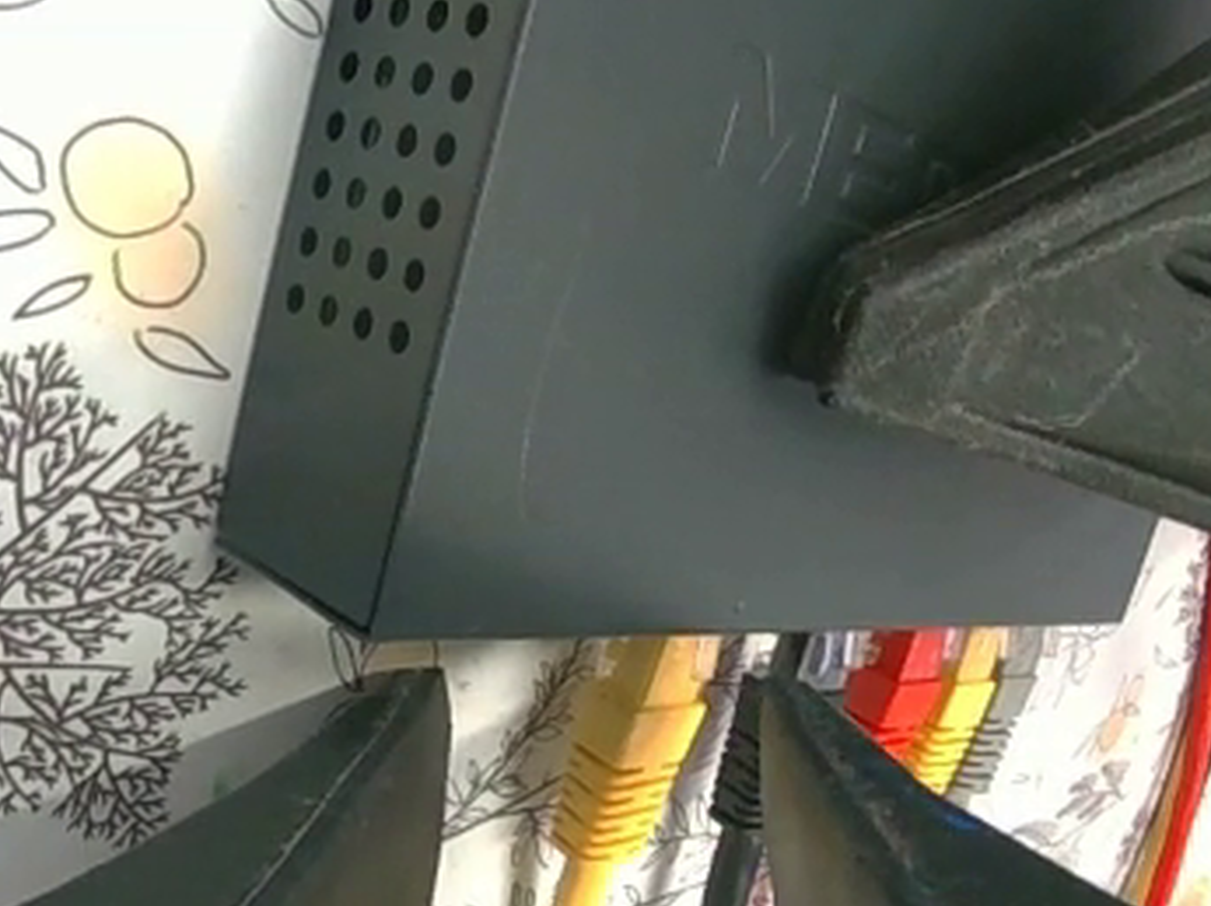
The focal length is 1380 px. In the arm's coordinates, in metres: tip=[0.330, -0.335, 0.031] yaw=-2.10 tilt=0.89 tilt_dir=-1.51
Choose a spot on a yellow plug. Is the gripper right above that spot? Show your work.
Yellow plug: at (642, 739)
Going straight down, the gripper lands at: (497, 657)
Error right in the image ≈ 0.015 m
Error up in the image ≈ -0.014 m
Image right, in the arm's axes = (cos(yaw), sin(yaw)) = (cos(-2.10), sin(-2.10)) = (-0.505, -0.863)
Image up, in the arm's axes = (-sin(yaw), cos(yaw)) = (0.863, -0.505)
Move = error right · image right + error up · image up = 0.015 · (-0.505, -0.863) + (-0.014) · (0.863, -0.505) = (-0.020, -0.006) m
New position = tip + move = (0.330, -0.335) + (-0.020, -0.006) = (0.310, -0.341) m
Length of the move = √((-0.020)² + (-0.006)²) = 0.021 m
Lined up (within 0.02 m)? 0.021 ≥ 0.02, so no
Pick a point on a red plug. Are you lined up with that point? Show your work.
Red plug: at (897, 687)
Going straight down, the gripper lands at: (497, 657)
Error right in the image ≈ 0.071 m
Error up in the image ≈ -0.029 m
Image right, in the arm's axes = (cos(yaw), sin(yaw)) = (cos(-2.10), sin(-2.10)) = (-0.505, -0.863)
Image up, in the arm's axes = (-sin(yaw), cos(yaw)) = (0.863, -0.505)
Move = error right · image right + error up · image up = 0.071 · (-0.505, -0.863) + (-0.029) · (0.863, -0.505) = (-0.061, -0.047) m
New position = tip + move = (0.330, -0.335) + (-0.061, -0.047) = (0.269, -0.382) m
Length of the move = √((-0.061)² + (-0.047)²) = 0.077 m
Lined up (within 0.02 m)? 0.077 ≥ 0.02, so no
